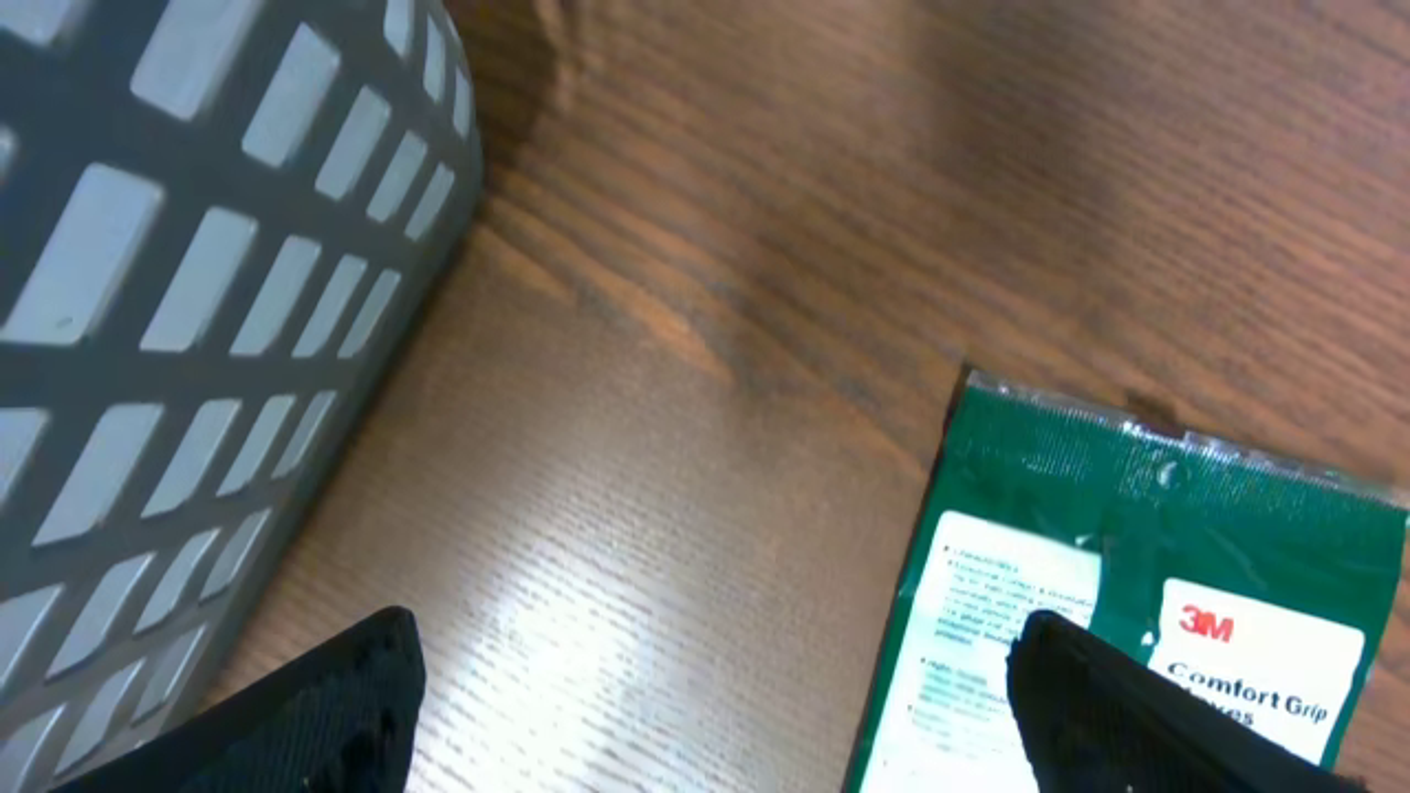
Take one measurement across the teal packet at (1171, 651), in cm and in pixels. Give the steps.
Actual size ≈ 13.5 cm
Edge pixels: (902, 578), (1354, 702)
Size in the image = sqrt((1354 - 902)^2 + (702 - 578)^2) = 469 px
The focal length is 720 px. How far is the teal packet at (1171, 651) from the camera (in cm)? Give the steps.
Depth = focal length * actual size / size in the image = 720 * 13.5 / 469 = 20.7 cm
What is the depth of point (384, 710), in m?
0.089
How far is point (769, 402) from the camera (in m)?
0.235
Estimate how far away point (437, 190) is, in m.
0.193
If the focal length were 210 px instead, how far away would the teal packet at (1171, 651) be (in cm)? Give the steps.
Depth = focal length * actual size / size in the image = 210 * 13.5 / 469 = 6.0 cm
